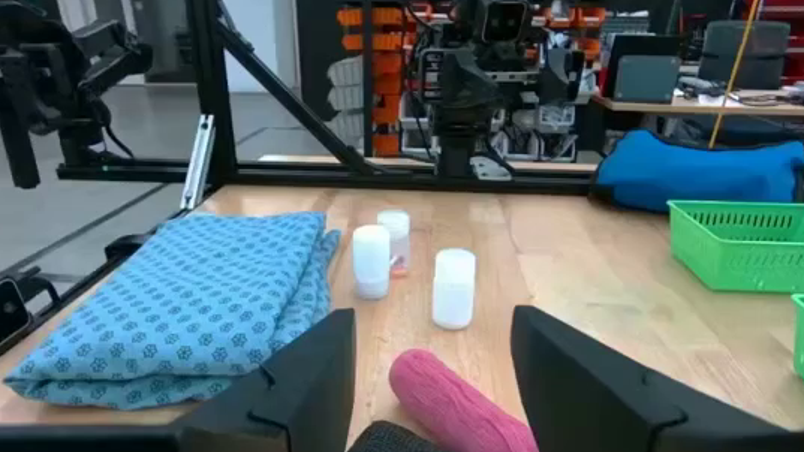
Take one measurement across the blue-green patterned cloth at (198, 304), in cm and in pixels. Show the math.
Real size ~ 26.3 cm
Opposite edges: (63, 403), (322, 214)
Apparent size = sqrt((322 - 63)**2 + (403 - 214)**2) = 321 px
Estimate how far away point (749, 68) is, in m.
2.556
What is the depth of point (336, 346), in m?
0.083
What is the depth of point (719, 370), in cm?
35.3
